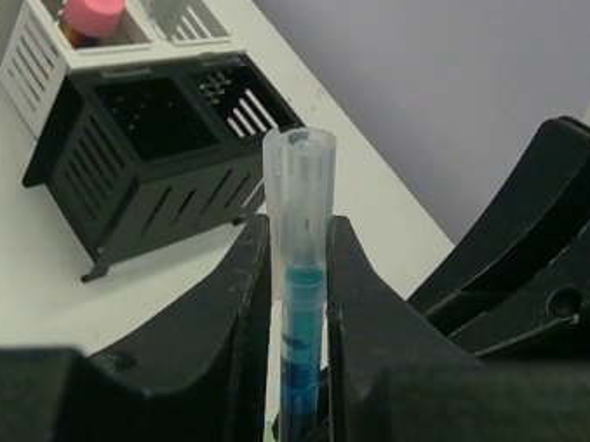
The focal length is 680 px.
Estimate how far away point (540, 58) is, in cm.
79.2
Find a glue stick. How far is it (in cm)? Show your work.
Position in the image: (94, 7)
Edge pixels: (67, 3), (117, 23)
Apparent size = √((117 − 67)² + (23 − 3)²) = 54 px
True size ≈ 4.1 cm
Depth = focal length × true size ÷ apparent size = 680 × 4.1 ÷ 54 = 51.6 cm
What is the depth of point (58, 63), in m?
0.527
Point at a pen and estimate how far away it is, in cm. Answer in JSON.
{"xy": [298, 237], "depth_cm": 14.1}
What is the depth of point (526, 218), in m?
0.196
